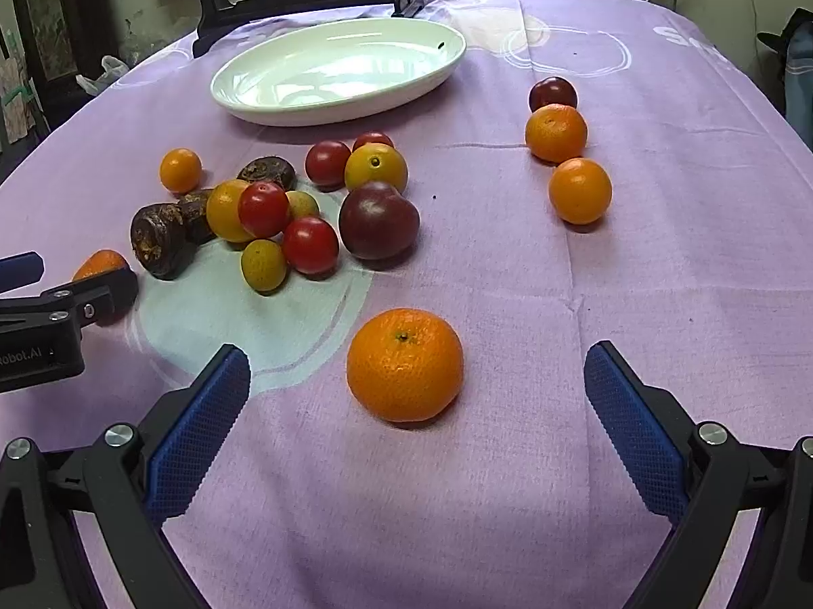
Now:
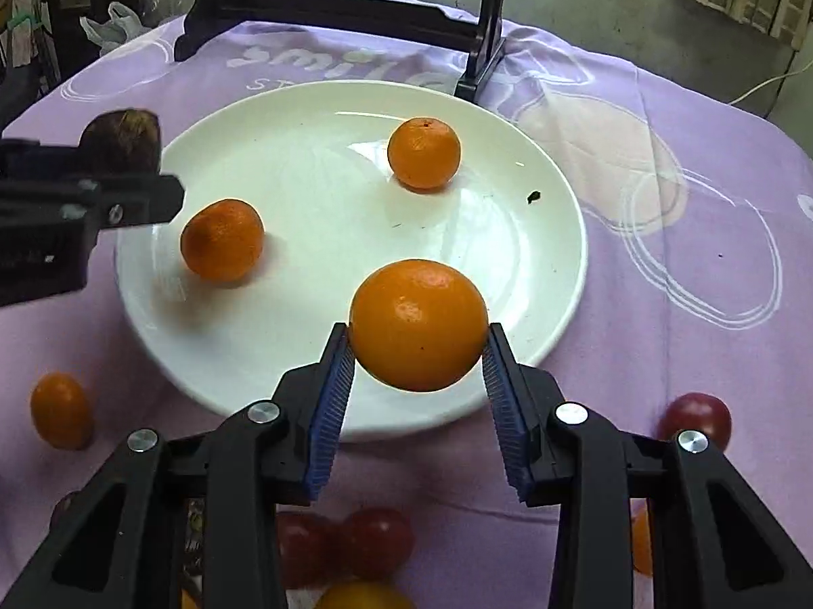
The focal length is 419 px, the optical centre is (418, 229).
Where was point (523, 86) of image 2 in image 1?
[436, 14]
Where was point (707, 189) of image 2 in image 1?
[566, 30]
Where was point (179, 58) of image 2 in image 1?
[197, 55]
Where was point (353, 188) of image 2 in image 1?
[338, 66]
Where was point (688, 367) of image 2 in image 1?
hidden
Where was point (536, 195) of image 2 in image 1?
[442, 44]
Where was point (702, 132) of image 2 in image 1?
[568, 10]
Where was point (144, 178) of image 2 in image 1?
moved
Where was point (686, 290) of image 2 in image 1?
[548, 67]
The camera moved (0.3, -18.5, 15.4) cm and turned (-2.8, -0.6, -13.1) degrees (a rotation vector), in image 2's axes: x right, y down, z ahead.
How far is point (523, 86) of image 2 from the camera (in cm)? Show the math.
Same point in image 1: (436, 14)
Lens distortion: too large to triangulate
Estimated depth ~ 37.6 cm
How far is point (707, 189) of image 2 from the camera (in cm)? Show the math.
Same point in image 1: (566, 30)
Lens distortion: too large to triangulate
Estimated depth ~ 28.2 cm
